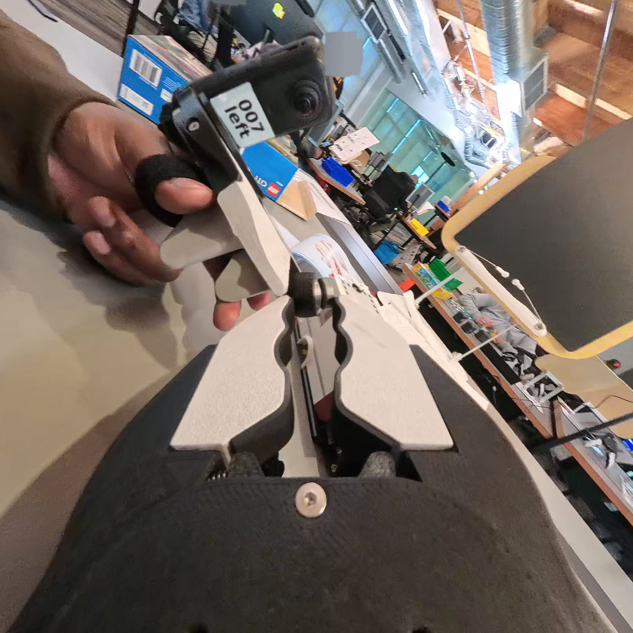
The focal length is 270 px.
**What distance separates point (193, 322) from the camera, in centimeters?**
~21.4 cm

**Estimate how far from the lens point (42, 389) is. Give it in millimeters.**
~132 mm

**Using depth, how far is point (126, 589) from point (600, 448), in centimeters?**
~218.1 cm

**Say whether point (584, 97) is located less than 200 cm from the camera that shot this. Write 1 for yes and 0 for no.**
0

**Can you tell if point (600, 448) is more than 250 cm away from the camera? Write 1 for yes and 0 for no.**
0

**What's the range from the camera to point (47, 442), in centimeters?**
~12.2 cm

